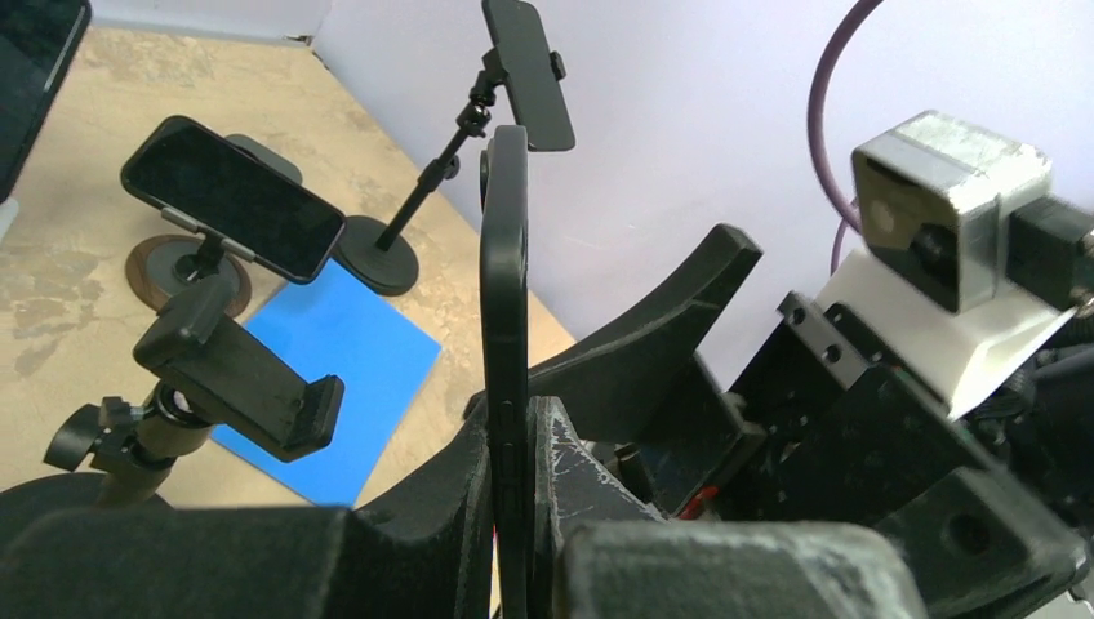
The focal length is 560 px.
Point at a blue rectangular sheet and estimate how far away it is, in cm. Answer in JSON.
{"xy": [328, 325], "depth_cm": 53.1}
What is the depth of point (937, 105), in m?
0.646
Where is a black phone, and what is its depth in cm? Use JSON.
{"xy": [191, 174], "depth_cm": 41.5}
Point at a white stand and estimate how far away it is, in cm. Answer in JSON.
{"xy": [966, 348], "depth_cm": 14.0}
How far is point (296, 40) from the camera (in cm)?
87.3
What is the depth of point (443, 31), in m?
0.822
